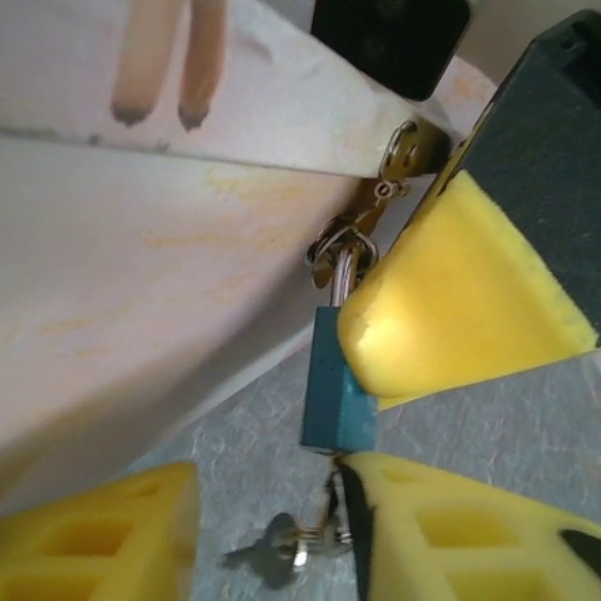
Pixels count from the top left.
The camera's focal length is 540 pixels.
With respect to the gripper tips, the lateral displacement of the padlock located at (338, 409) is 1.1 centimetres to the right.
